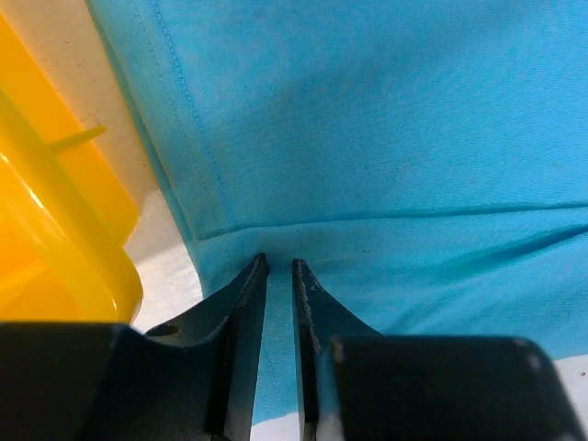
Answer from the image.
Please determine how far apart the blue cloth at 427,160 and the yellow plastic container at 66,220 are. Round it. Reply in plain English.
A straight line from the blue cloth at 427,160 to the yellow plastic container at 66,220 would be 0.12 metres long.

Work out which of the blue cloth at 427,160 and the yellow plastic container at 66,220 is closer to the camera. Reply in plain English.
From the camera's viewpoint, the closer of the blue cloth at 427,160 and the yellow plastic container at 66,220 is the yellow plastic container.

